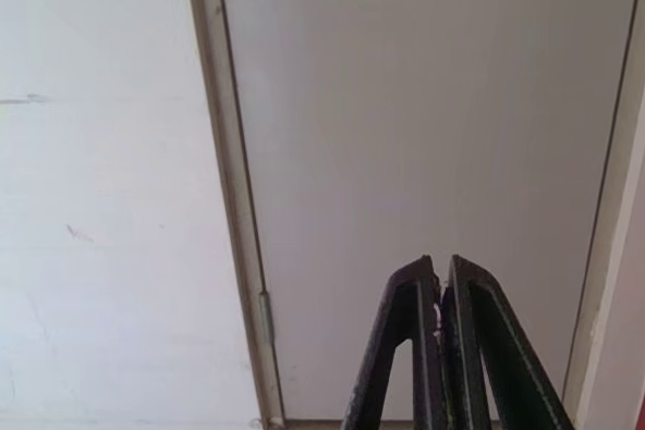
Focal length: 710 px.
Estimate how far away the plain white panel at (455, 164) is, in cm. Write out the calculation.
Actual size ≈ 51.2 cm
Endpoints: (248, 164), (605, 164)
Size in pixels = 605 - 248 = 357 px
Depth = focal length × actual size / size in pixels = 710 × 51.2 / 357 = 101.8 cm
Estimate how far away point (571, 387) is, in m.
1.268
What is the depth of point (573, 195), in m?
1.041
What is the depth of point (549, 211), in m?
1.060
